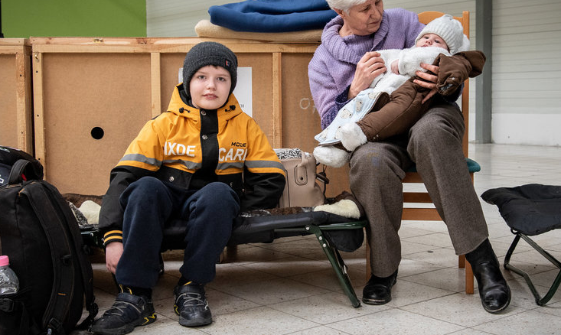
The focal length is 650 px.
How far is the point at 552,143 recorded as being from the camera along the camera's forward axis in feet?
29.4

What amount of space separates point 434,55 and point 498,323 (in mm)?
1009

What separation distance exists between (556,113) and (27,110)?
7505mm

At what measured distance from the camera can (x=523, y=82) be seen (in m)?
9.06

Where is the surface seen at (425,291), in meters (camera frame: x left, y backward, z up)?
(-0.53, -2.40, -0.46)

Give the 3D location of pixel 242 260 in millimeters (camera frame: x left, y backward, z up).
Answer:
(170, -2991, -424)

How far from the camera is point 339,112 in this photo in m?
2.55

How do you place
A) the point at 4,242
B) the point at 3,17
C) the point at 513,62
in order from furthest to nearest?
the point at 3,17 > the point at 513,62 > the point at 4,242

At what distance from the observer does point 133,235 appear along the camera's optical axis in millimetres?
2006

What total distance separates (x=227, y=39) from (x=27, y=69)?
986mm

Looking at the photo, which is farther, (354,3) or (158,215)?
(354,3)

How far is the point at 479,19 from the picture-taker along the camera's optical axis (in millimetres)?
9148

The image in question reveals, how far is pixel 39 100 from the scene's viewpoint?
3207 mm

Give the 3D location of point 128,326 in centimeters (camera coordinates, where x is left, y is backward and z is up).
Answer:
(45, -197, -48)

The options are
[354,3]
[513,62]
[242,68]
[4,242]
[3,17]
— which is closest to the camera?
[4,242]

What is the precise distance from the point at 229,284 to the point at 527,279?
1.10 meters

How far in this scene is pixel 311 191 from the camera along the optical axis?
103 inches

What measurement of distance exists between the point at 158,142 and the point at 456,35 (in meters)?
1.19

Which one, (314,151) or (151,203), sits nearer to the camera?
(151,203)

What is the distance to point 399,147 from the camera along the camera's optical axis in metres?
2.35

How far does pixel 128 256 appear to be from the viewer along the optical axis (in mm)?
2019

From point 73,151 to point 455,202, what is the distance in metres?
1.96

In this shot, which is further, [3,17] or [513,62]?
[3,17]
